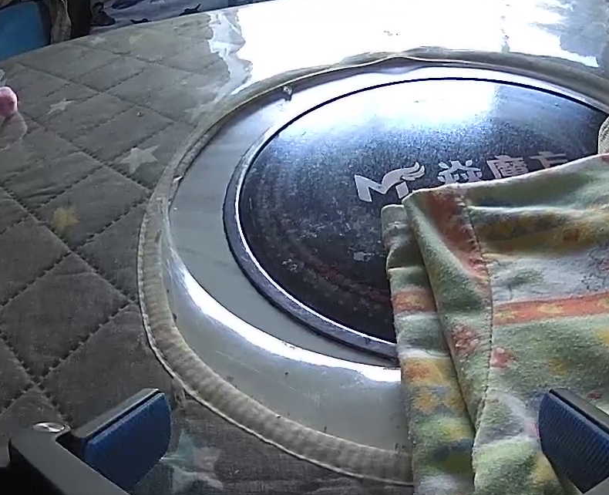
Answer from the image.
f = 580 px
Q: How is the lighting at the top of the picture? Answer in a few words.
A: Very bright, with strong glare
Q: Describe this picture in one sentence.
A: A gripper's two blue-padded fingers reach over a grey quilted cover with a star pattern, where a colourful patterned cloth partly covers a round black plate with a white logo.
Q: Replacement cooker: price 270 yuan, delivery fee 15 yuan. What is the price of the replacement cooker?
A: The replacement cooker's price is 270 yuan.
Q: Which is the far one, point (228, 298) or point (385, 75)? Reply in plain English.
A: Given point (228, 298) and point (385, 75), the farther one from the lens is point (385, 75).
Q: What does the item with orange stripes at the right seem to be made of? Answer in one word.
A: Fabric
